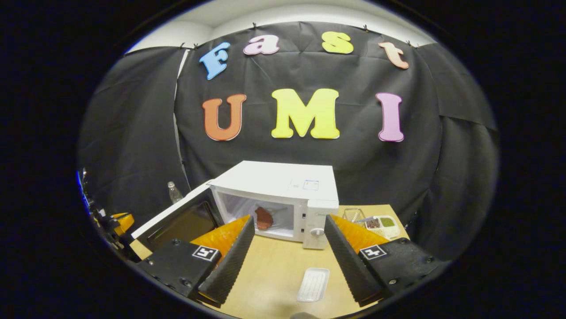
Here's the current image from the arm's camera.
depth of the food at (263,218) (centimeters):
53.8
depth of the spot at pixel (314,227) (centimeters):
34.8
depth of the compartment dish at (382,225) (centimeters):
45.6
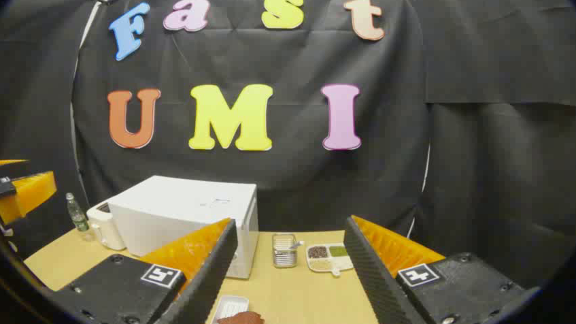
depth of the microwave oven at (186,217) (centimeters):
48.7
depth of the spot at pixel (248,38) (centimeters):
82.1
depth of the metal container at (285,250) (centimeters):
65.6
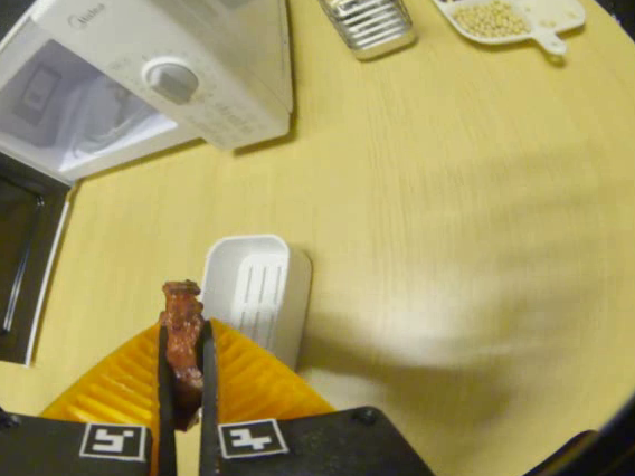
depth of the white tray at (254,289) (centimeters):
28.3
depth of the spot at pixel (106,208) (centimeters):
42.5
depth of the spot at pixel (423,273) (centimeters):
24.6
